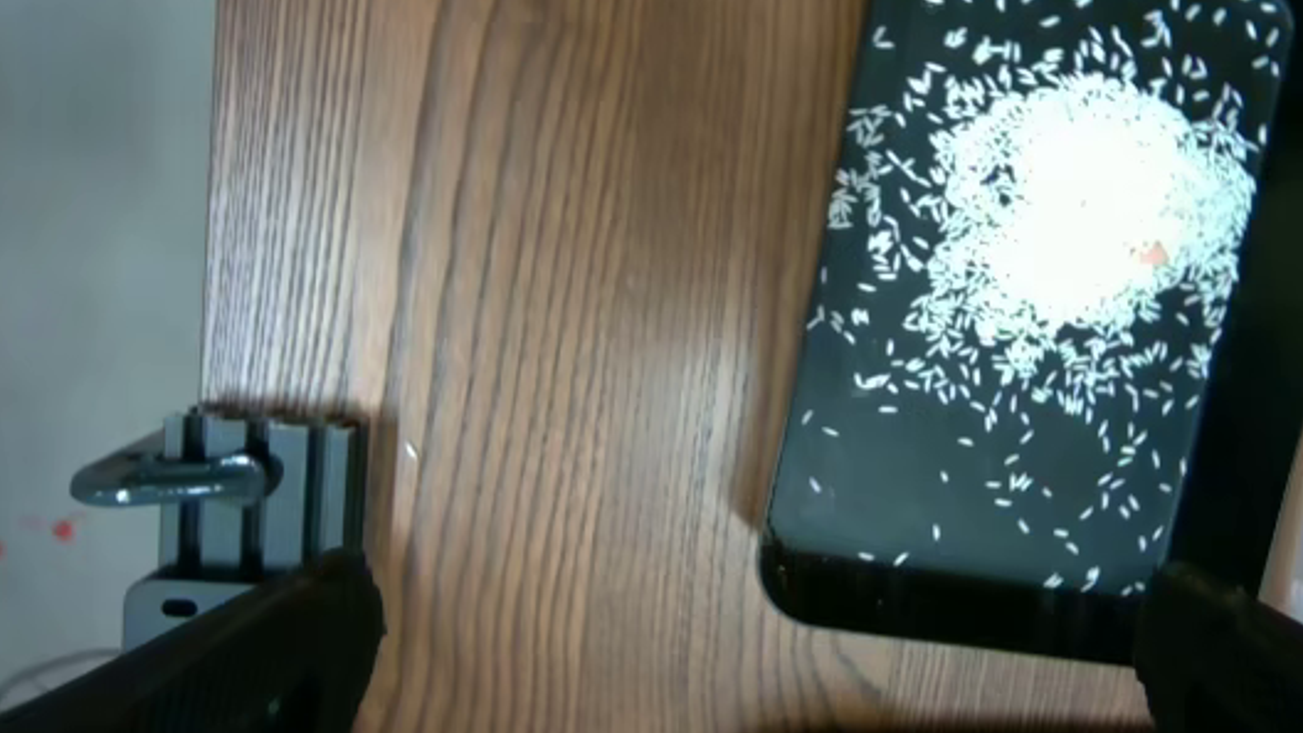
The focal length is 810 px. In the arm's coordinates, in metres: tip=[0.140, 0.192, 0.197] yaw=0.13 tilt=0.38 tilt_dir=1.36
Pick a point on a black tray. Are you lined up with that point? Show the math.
Black tray: pixel (882, 480)
Where the gripper would land: (684, 347)
Gap right in the image ≈ 0.076 m
Gap up in the image ≈ -0.052 m
Image right, in the arm's axes = (cos(yaw), sin(yaw)) = (cos(0.13), sin(0.13)) = (0.992, 0.130)
Image up, in the arm's axes = (-sin(yaw), cos(yaw)) = (-0.130, 0.992)
Move = gap right × image right + gap up × image up = 0.076 × (0.992, 0.130) + (-0.052) × (-0.130, 0.992) = (0.082, -0.042) m
Target = tip + move = (0.140, 0.192) + (0.082, -0.042) = (0.222, 0.150) m
Distance to move = √(0.082² + (-0.042)²) = 0.092 m
Lined up (within 0.02 m)? 0.092 ≥ 0.02, so no
